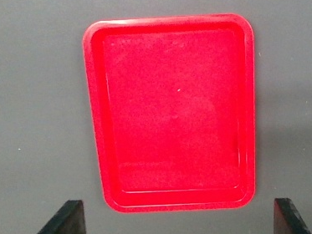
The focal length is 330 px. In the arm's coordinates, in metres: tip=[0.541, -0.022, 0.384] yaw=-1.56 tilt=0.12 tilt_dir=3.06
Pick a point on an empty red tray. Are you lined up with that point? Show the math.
Empty red tray: pixel (172, 111)
Where the gripper would land: (196, 87)
Gap right in the image ≈ -0.041 m
Gap up in the image ≈ -0.042 m
Image right, in the arm's axes = (cos(yaw), sin(yaw)) = (cos(-1.56), sin(-1.56)) = (0.011, -1.000)
Image up, in the arm's axes = (-sin(yaw), cos(yaw)) = (1.000, 0.011)
Move = gap right × image right + gap up × image up = -0.041 × (0.011, -1.000) + (-0.042) × (1.000, 0.011) = (-0.042, 0.041) m
Goal = tip + move = (0.541, -0.022) + (-0.042, 0.041) = (0.499, 0.019) m
Length of the move = √((-0.042)² + 0.041²) = 0.059 m
Lined up (within 0.02 m)? 0.059 ≥ 0.02, so no
